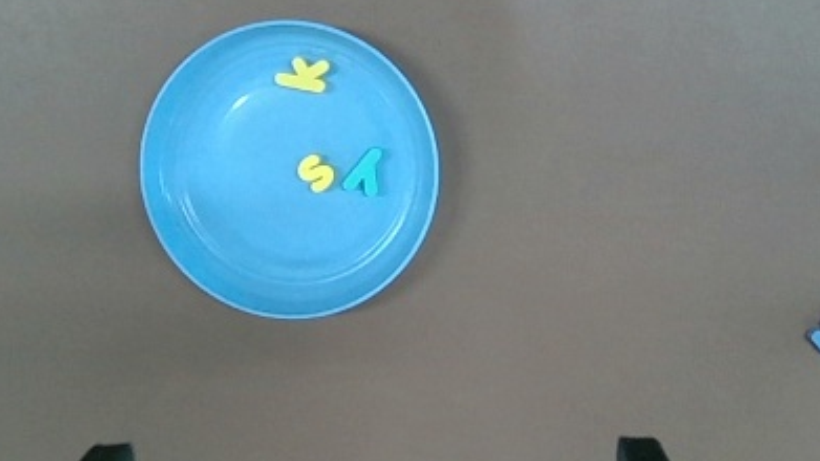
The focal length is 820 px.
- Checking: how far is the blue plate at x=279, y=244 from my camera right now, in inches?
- Around 22.1 inches.
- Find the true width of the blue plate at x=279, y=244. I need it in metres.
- Around 0.196 metres.
